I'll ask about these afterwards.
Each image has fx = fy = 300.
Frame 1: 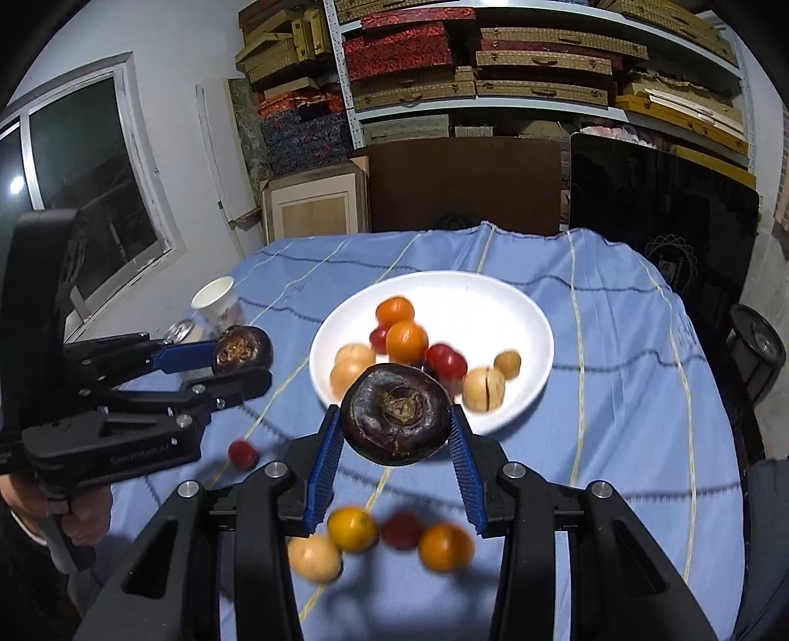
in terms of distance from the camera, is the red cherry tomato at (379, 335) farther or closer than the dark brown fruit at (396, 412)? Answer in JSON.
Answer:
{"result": "farther"}
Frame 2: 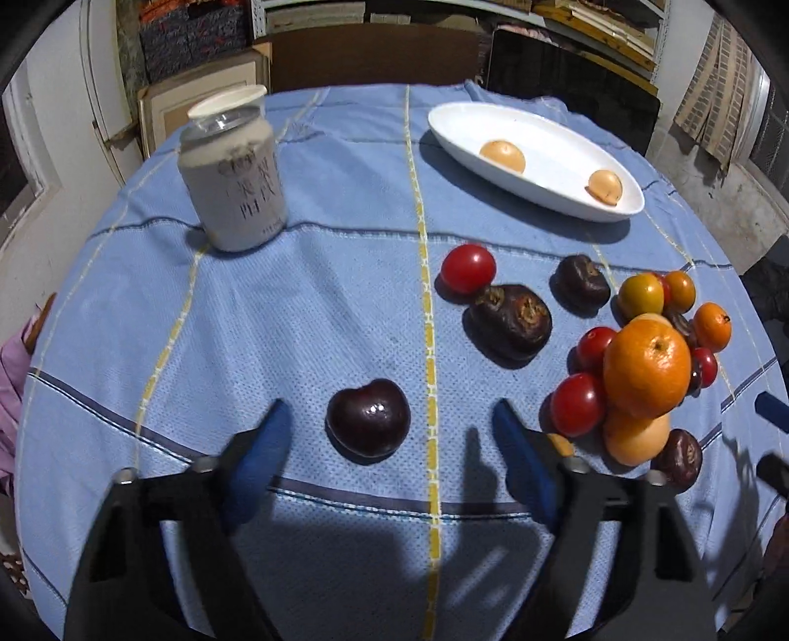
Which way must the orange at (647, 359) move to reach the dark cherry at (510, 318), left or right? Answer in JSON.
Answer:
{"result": "left"}
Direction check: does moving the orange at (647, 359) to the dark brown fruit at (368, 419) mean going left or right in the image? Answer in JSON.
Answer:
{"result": "left"}
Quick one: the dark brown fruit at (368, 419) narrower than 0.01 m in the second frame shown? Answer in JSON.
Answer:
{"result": false}
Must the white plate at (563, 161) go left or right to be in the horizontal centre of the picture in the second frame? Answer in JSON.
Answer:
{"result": "left"}
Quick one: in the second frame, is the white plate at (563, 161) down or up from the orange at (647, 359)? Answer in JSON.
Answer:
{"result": "up"}
